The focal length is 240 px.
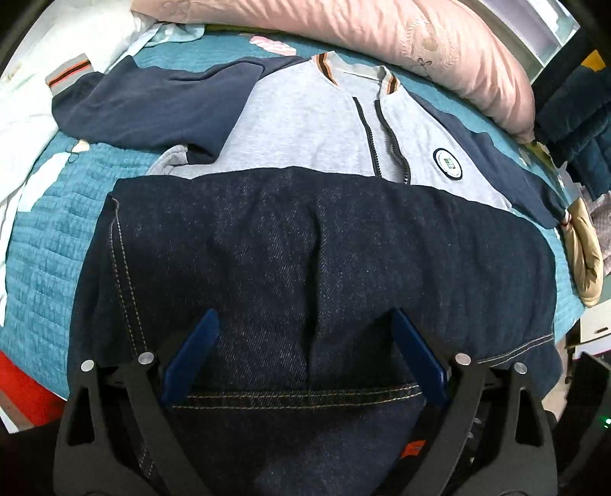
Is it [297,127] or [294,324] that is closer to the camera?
[294,324]

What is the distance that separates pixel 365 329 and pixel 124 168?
0.744ft

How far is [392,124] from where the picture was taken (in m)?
0.237

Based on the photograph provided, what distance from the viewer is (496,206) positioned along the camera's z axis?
0.227m

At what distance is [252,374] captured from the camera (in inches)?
3.49

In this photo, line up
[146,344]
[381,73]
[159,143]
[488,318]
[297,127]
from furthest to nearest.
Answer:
[381,73]
[297,127]
[159,143]
[488,318]
[146,344]

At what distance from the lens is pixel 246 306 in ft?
0.328

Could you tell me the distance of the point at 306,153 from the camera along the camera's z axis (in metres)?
0.193

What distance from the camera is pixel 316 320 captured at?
101 mm

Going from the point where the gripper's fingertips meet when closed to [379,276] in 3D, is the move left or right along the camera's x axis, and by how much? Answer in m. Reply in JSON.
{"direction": "right", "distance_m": 0.037}

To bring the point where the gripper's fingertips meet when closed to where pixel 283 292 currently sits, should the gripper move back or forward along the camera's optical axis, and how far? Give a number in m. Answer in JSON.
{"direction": "back", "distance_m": 0.026}

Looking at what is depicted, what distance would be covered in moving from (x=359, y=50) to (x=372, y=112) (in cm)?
24.8

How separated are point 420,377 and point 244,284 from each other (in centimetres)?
8.6

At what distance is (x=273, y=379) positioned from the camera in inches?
3.52

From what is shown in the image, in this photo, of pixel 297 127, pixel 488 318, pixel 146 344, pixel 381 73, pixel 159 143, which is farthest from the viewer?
pixel 381 73

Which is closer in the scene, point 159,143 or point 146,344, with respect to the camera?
point 146,344

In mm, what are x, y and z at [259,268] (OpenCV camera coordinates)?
(-21, 10, 106)

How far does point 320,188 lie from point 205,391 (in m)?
0.117

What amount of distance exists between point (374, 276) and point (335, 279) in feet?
0.069

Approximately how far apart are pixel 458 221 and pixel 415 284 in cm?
7.3

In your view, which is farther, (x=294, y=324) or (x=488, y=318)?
(x=488, y=318)

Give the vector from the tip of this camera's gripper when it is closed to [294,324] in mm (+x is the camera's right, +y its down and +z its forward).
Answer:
(-5, 0, -30)

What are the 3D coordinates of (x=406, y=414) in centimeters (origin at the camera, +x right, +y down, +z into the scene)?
(5.2, 8.8, 9.0)

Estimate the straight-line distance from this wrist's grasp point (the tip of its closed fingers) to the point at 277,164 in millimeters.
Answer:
114

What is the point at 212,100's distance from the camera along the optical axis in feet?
0.614

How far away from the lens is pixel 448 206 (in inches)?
5.70

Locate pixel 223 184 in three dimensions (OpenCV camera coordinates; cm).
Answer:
(-4.5, -3.4, 11.9)
